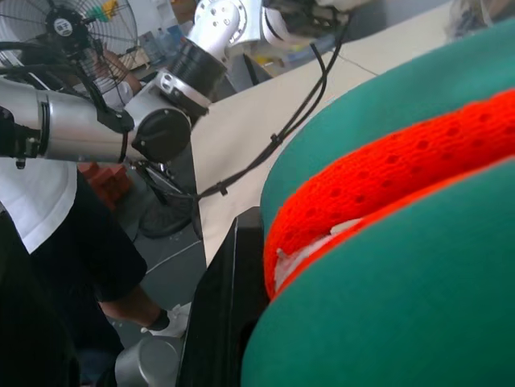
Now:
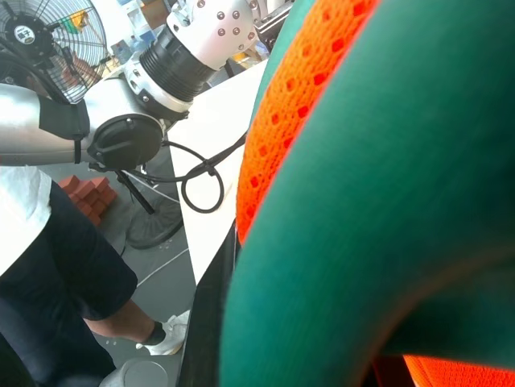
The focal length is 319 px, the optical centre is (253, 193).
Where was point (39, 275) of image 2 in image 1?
[61, 254]
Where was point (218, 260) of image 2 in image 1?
on the gripper
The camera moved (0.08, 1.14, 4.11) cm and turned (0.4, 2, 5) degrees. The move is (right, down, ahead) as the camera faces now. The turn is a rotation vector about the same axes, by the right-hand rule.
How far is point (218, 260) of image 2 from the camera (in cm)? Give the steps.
Same point in image 1: it moves with the camera, so can't triangulate
Depth by eye ≈ 7.9 cm
